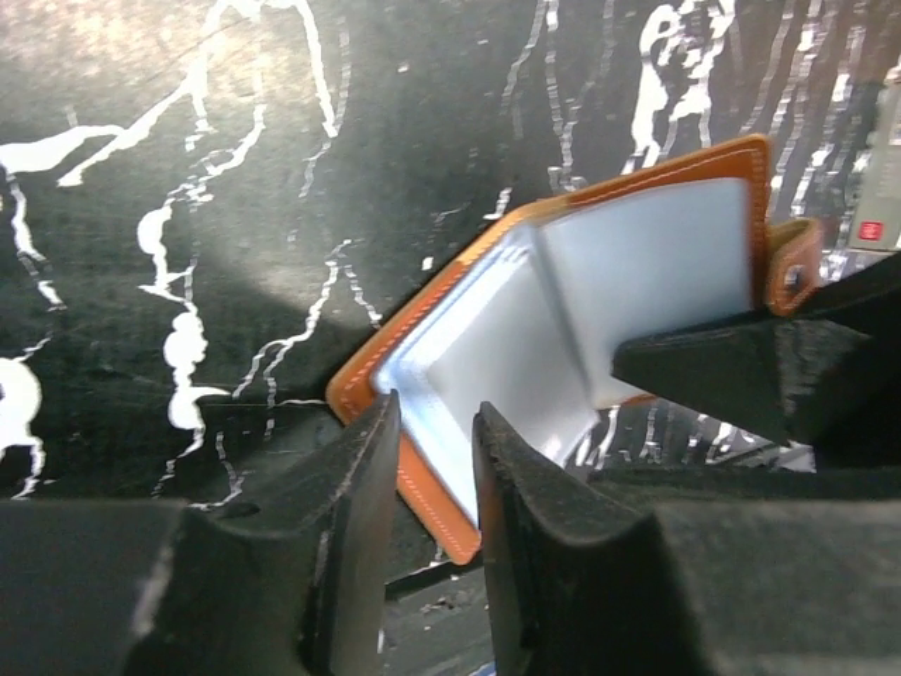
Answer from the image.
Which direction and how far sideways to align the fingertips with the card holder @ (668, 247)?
right: 74 mm
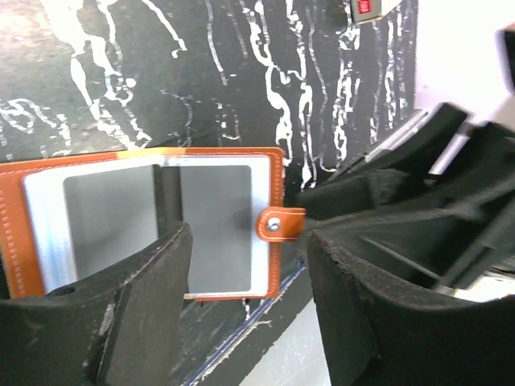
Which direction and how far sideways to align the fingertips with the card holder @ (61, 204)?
left: 86 mm
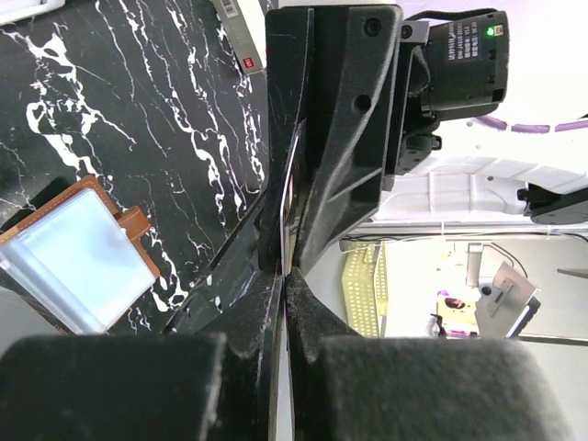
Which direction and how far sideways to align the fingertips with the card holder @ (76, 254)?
left: 142 mm
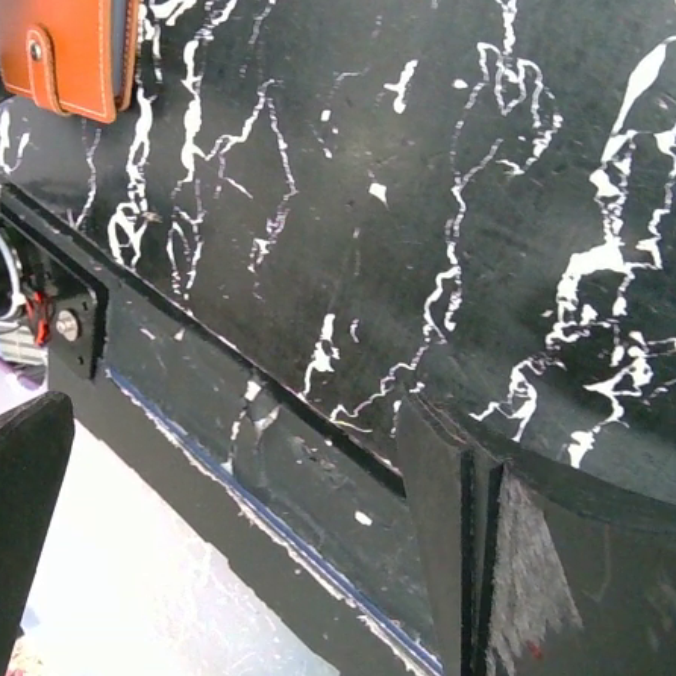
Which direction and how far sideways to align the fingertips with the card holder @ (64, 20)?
left: 80 mm
